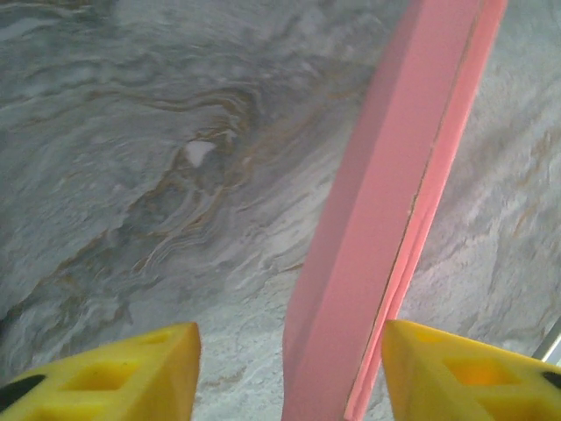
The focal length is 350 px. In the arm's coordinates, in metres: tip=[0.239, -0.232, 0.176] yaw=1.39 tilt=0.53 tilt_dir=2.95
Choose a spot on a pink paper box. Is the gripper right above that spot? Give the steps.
Pink paper box: pixel (388, 186)
Spot straight below the gripper: (288, 277)
Error right in the image ≈ 0.035 m
Error up in the image ≈ 0.046 m
Image right, in the arm's axes = (cos(yaw), sin(yaw)) = (cos(1.39), sin(1.39)) = (0.180, 0.984)
Image up, in the arm's axes = (-sin(yaw), cos(yaw)) = (-0.984, 0.180)
Move = error right × image right + error up × image up = 0.035 × (0.180, 0.984) + 0.046 × (-0.984, 0.180) = (-0.039, 0.043) m
Target = tip + move = (0.239, -0.232) + (-0.039, 0.043) = (0.200, -0.189) m
Distance to move = √((-0.039)² + 0.043²) = 0.058 m
Lined up (within 0.02 m)? 0.058 ≥ 0.02, so no
